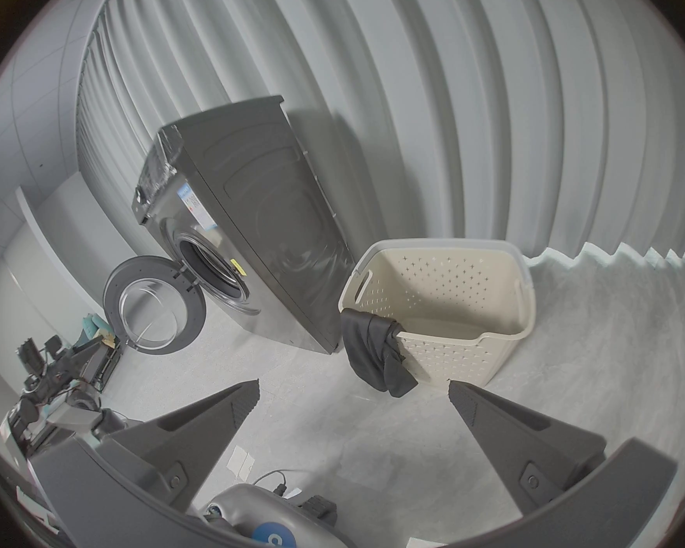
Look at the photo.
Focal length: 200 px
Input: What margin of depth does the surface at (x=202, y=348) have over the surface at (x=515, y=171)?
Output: Approximately 63.3 cm.
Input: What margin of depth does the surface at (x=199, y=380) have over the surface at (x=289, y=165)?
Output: Approximately 36.4 cm.
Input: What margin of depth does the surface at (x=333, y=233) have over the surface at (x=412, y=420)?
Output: Approximately 28.8 cm.
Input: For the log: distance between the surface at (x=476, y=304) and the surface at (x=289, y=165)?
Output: Approximately 71.5 cm.
